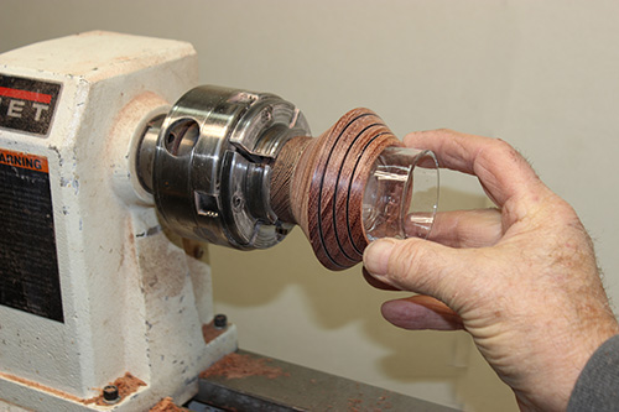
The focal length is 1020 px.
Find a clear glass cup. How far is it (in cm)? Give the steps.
Pixel: (401, 194)
Edges: (388, 236), (415, 149)
Size in pixels = sqrt((415 - 388)^2 + (236 - 149)^2) = 91 px
Real size ≈ 5.3 cm
Distance from the camera = focal length * real size / size in pixels = 1020 * 5.3 / 91 = 59.4 cm
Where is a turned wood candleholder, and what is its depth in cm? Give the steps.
Pixel: (331, 184)
Edges: (316, 255), (349, 111)
Size in pixels = sqrt((349 - 316)^2 + (255 - 111)^2) = 148 px
Real size ≈ 8.1 cm
Distance from the camera = focal length * real size / size in pixels = 1020 * 8.1 / 148 = 55.8 cm
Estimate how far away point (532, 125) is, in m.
0.728
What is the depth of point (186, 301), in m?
0.651
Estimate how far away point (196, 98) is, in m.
0.591
